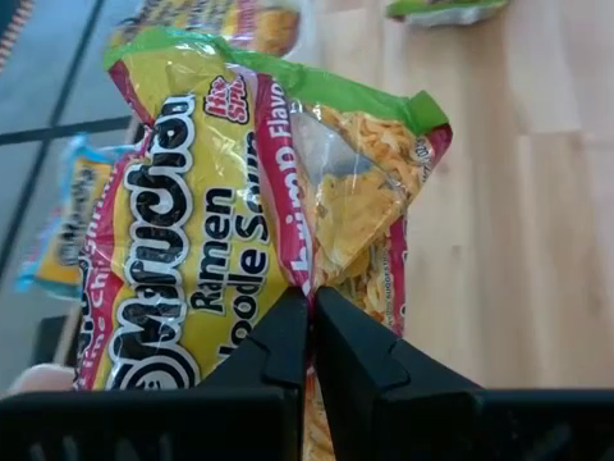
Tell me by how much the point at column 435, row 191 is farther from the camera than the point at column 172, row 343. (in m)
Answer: 0.257 m
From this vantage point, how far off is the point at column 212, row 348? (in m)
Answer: 0.101 m
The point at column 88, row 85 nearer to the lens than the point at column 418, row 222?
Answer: No
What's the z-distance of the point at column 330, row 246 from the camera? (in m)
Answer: 0.111 m
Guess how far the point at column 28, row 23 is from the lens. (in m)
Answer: 2.299 m
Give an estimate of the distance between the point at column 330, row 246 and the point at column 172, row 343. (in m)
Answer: 0.047 m
